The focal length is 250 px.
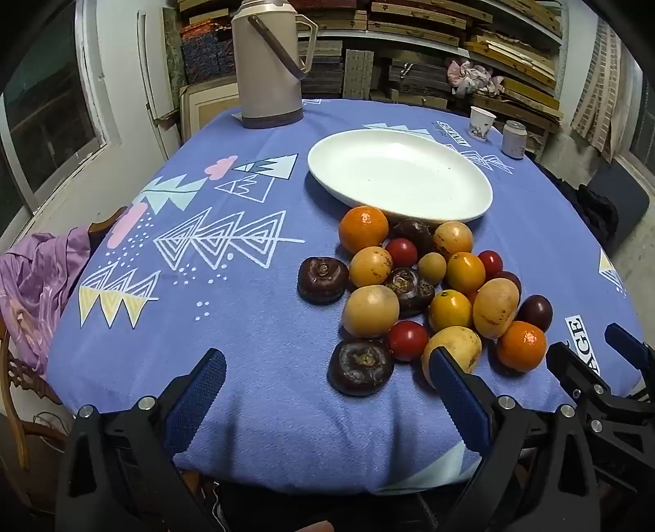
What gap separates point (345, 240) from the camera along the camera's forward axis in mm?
226

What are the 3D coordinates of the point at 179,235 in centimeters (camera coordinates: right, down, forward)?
(-18.4, -5.3, 26.8)

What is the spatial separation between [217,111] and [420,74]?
1231 mm

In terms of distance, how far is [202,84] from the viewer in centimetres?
105.1

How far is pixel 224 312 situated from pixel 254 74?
20.50 inches

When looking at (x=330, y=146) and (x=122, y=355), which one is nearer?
(x=122, y=355)

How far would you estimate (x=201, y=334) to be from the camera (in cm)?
19.0

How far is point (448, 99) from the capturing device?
1.112m

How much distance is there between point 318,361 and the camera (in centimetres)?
17.9

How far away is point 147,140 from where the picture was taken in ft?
3.359

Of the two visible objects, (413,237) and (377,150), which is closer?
(413,237)

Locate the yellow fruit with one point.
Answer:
(452, 352)

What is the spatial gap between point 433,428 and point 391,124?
607mm

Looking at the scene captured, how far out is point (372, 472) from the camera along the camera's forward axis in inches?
4.99

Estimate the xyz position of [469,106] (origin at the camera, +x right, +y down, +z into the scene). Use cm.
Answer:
(83.3, -102.2, 105.6)

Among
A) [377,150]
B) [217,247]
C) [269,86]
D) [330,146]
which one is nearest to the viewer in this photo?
[217,247]

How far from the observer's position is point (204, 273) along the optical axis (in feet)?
0.760

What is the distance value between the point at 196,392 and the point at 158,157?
1.669m
